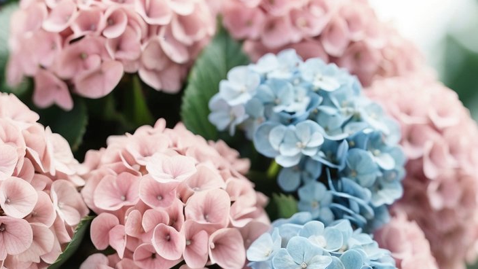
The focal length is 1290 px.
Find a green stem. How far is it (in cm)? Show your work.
Location: (139, 104)
Edge pixels: (133, 74), (143, 125)
Span in pixels = √((143 − 133)² + (125 − 74)²) = 52 px
Real span ≈ 3.6 cm
Distance = focal length × real span ÷ span in pixels = 1290 × 3.6 ÷ 52 = 89.3 cm
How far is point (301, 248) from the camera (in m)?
0.738
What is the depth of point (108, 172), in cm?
79.1
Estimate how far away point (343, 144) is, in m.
0.816
